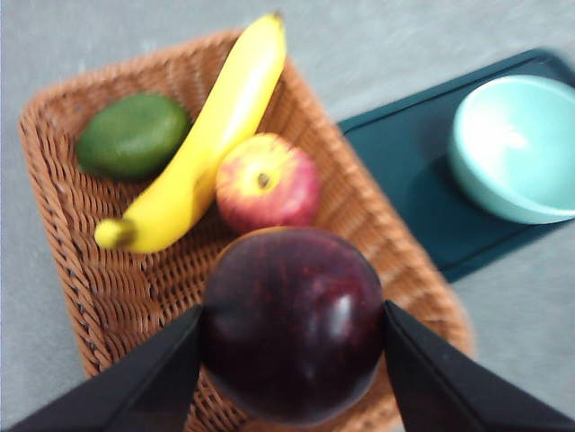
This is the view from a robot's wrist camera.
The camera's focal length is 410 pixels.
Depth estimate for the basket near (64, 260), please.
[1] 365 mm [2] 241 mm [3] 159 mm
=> [2]
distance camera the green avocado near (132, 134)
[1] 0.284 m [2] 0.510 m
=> [1]
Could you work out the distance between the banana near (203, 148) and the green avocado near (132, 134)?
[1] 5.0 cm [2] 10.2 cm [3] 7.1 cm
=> [1]
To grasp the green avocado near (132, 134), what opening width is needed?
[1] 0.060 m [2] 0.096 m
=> [1]
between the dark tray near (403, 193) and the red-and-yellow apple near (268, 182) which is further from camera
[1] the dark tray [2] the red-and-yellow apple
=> [1]
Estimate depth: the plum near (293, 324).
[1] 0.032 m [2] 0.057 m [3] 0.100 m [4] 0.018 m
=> [3]
